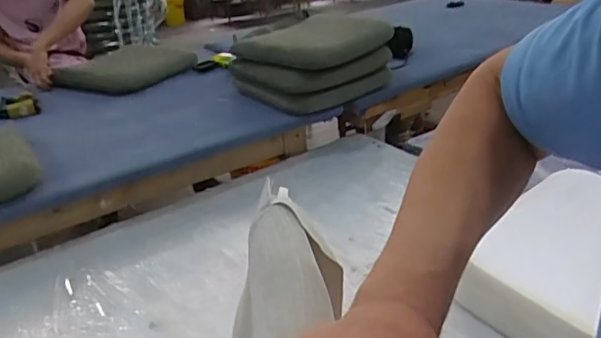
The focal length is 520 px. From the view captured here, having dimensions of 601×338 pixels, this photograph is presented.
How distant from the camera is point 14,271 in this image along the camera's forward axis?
46.59 inches

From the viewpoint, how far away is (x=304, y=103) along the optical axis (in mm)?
1541

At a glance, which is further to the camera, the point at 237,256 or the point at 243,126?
the point at 243,126

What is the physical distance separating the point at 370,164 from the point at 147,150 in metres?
0.633

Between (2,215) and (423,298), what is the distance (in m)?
1.144

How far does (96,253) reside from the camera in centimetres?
124.0

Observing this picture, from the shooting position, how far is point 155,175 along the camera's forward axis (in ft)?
4.509

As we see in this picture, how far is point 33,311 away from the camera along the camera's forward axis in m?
1.063

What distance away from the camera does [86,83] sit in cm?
190.5

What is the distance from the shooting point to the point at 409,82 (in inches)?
70.76

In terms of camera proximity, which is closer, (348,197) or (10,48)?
(348,197)

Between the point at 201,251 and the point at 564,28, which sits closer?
the point at 564,28

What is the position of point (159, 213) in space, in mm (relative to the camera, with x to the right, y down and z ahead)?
(-384, 121, 1401)

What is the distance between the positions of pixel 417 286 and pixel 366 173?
1.085 m

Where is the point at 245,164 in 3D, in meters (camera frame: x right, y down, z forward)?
(-0.166, -0.015, 1.550)

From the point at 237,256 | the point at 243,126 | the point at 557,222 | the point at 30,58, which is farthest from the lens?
the point at 30,58

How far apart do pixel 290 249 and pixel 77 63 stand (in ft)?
6.905

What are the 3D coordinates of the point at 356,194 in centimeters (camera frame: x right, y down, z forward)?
(14.8, 6.7, 136.6)

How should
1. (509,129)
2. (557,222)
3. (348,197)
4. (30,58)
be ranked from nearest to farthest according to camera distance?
(509,129)
(557,222)
(348,197)
(30,58)

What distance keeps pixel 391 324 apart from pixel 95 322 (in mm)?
854

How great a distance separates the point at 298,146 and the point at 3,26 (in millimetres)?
1512

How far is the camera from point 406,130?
1.860 metres

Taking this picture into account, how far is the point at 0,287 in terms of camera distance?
1.129 meters
